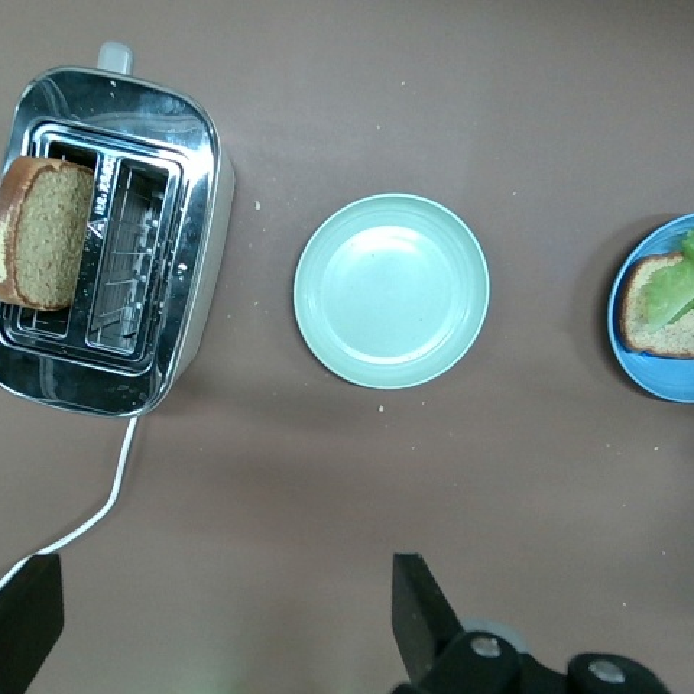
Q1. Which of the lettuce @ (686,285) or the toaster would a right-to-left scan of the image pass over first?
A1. the lettuce

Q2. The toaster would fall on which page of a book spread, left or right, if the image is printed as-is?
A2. left

